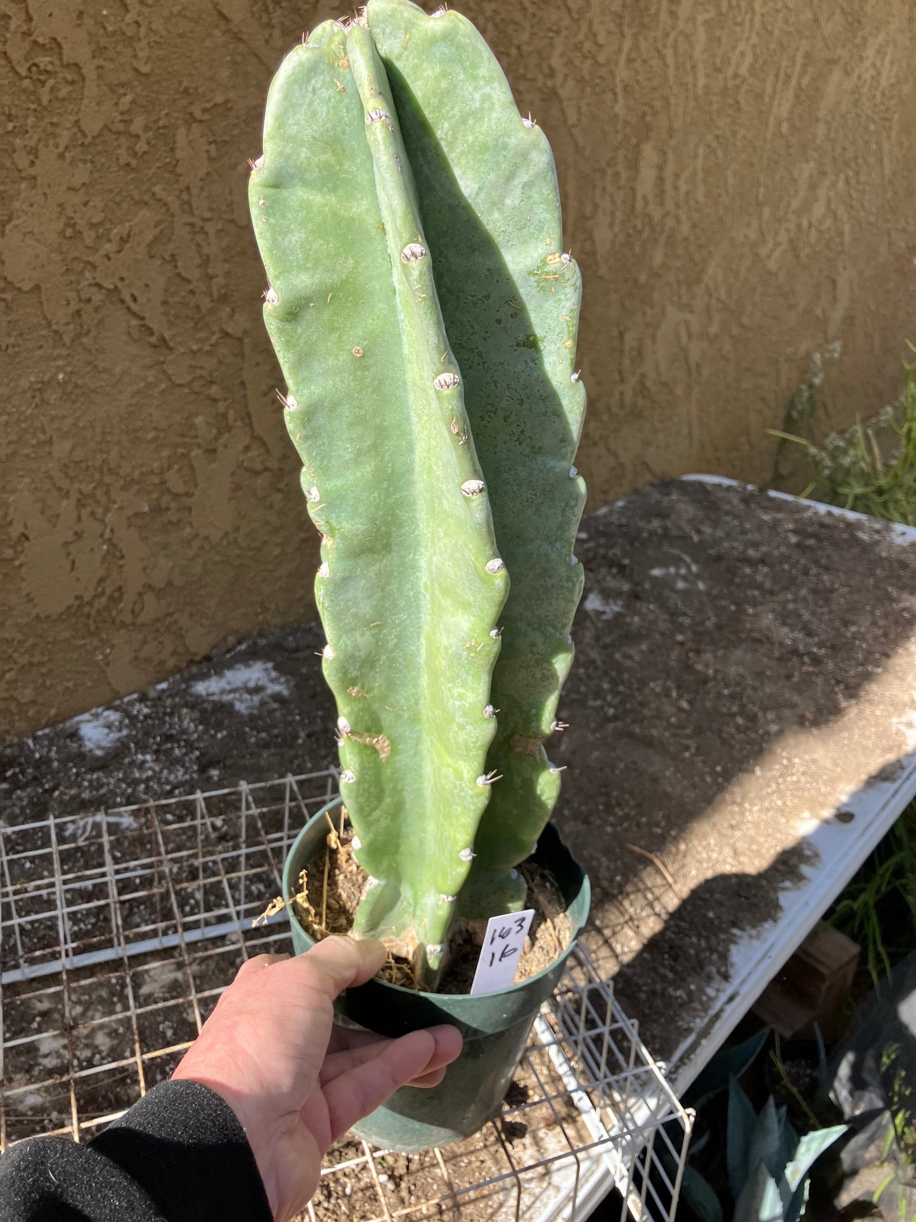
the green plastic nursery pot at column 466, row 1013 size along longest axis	171 mm
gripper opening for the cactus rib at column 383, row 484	74 mm
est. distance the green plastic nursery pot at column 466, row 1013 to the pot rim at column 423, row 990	40 mm
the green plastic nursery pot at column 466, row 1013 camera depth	592 mm
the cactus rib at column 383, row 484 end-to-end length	416 mm
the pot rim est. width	136 mm
